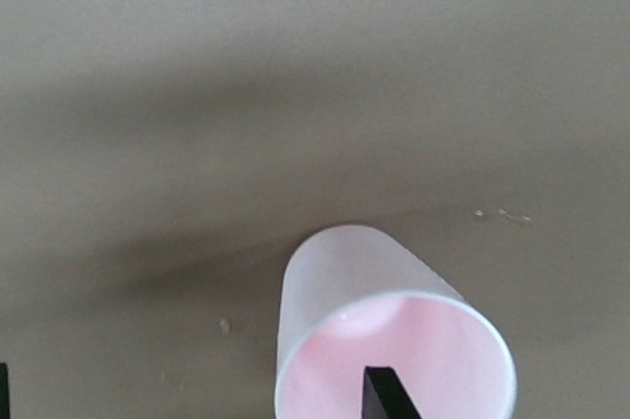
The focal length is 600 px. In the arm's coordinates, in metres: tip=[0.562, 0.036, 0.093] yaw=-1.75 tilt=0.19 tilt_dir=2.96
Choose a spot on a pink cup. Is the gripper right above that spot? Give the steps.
Pink cup: at (356, 279)
Spot straight below the gripper: (202, 231)
Gap right in the picture ≈ 0.056 m
Gap up in the picture ≈ 0.007 m, after correcting for the viewing angle (in raw pixels, the point is below the landing spot)
Picture right, in the arm's axes = (cos(yaw), sin(yaw)) = (cos(-1.75), sin(-1.75)) = (-0.178, -0.984)
Picture up, in the arm's axes = (-sin(yaw), cos(yaw)) = (0.984, -0.178)
Move = gap right · picture right + gap up · picture up = 0.056 · (-0.178, -0.984) + 0.007 · (0.984, -0.178) = (-0.003, -0.056) m
New position = tip + move = (0.562, 0.036) + (-0.003, -0.056) = (0.559, -0.020) m
Distance to move = √((-0.003)² + (-0.056)²) = 0.056 m
Lined up (within 0.02 m)? 0.056 ≥ 0.02, so no
